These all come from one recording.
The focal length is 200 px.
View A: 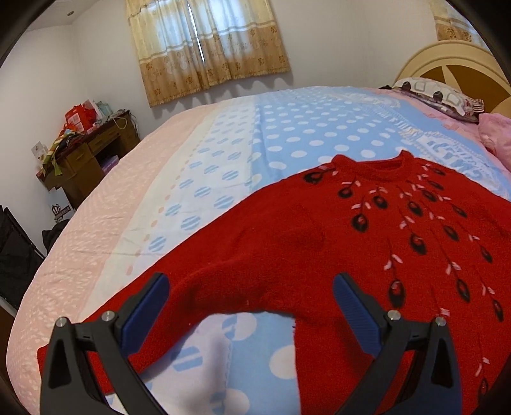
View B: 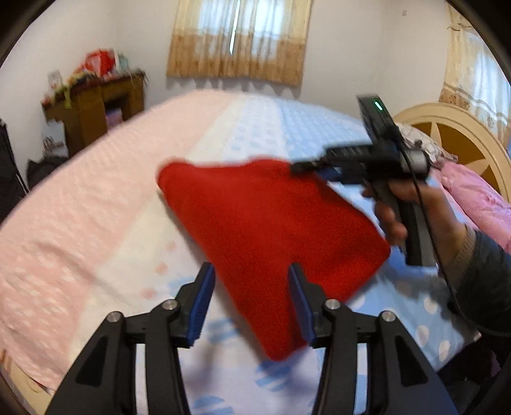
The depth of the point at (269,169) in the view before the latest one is 31.4 cm.
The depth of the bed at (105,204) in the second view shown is 24.7 cm.
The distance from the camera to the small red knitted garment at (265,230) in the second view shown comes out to 15.5 cm.
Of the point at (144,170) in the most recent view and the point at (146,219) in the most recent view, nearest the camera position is the point at (146,219) in the most recent view.
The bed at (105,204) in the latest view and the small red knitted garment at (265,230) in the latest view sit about 25.8 cm from each other.
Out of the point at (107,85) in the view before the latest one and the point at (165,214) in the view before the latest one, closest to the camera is the point at (165,214) in the view before the latest one.
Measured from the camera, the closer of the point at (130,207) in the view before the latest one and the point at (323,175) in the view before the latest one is the point at (323,175) in the view before the latest one.
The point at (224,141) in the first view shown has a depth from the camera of 44.7 cm.
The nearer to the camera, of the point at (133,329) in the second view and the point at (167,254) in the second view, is the point at (133,329) in the second view.
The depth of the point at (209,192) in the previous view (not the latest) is 30.4 cm.
